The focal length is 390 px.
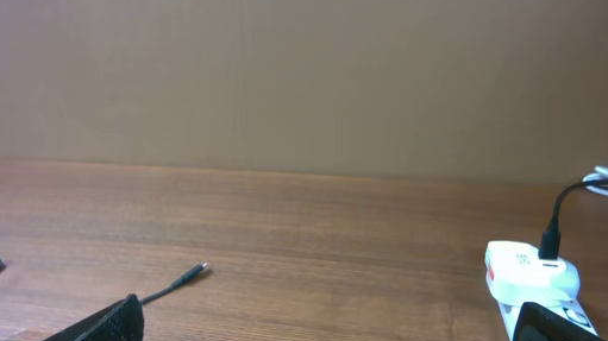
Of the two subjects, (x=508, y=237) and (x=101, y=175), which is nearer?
(x=508, y=237)

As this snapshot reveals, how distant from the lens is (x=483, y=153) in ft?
1.92

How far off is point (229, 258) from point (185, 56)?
1.132ft

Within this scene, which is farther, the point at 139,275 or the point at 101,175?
the point at 101,175

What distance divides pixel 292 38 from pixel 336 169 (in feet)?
0.71

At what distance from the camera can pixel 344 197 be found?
22.12 inches

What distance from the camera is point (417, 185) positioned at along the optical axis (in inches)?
23.25

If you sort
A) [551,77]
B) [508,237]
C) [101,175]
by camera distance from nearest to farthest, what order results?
[508,237], [551,77], [101,175]

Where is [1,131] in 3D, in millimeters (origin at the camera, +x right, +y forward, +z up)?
(-553, 742, 72)

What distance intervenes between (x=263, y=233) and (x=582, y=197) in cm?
46.0

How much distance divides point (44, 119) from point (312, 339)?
0.65m

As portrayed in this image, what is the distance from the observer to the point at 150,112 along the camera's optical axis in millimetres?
667

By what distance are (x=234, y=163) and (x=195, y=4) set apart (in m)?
0.25

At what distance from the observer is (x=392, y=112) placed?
1.931 feet

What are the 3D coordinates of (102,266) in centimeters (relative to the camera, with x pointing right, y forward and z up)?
(-22.0, 43.5, -10.6)

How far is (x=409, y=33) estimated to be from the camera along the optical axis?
54.0 cm

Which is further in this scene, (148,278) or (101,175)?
(101,175)

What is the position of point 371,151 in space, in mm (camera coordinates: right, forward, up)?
(111, 619, 31)

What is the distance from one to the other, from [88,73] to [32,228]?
0.906 feet

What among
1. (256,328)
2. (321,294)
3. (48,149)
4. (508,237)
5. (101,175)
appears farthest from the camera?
(48,149)

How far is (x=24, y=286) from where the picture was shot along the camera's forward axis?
40.9 cm

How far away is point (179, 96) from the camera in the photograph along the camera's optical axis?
0.65 metres

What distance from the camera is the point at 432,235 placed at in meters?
0.46
